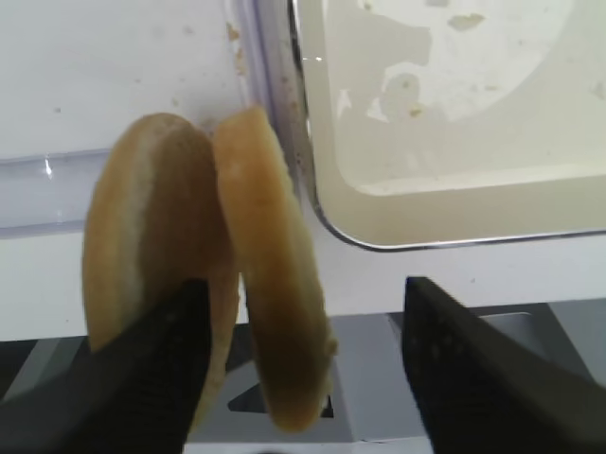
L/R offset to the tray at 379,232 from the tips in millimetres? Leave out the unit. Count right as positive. 29
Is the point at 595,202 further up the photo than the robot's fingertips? yes
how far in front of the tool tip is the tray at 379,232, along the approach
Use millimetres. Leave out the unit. 62
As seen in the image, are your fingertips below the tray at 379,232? yes
